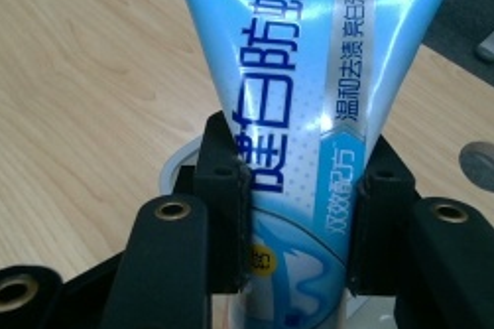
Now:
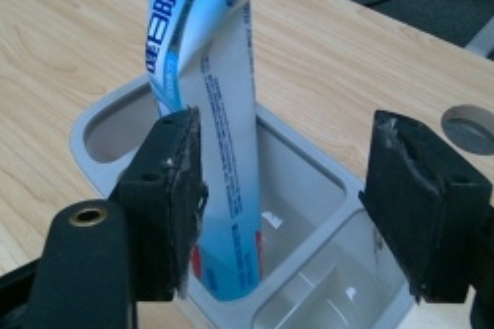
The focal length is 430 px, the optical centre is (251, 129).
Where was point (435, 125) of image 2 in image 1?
[452, 158]
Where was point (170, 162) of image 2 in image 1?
on the gripper
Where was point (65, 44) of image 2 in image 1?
[116, 44]
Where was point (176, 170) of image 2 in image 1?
on the gripper
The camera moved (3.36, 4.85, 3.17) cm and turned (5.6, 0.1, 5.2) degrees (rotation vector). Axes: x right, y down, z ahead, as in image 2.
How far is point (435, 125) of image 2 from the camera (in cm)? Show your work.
In image 1: (452, 158)
Lens distortion: small
Corrected for the turn = (452, 158) rotated by (-5.6, -0.1, -5.2) degrees = (457, 182)
Shift in y = 182 - 125 = 57 px
Pixels from centre = 182 - 129 = 53 px
Depth = (focal length × move down - pixels from centre × move ahead) / shift = (430 × 4.85 - 53 × 3.17) / 57 = (2085.5 - 168.01) / 57 = 1917.49 / 57 = 33.6 cm
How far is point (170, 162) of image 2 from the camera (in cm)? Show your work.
In image 1: it moves with the camera, so can't triangulate
Depth by eye ≈ 8.1 cm
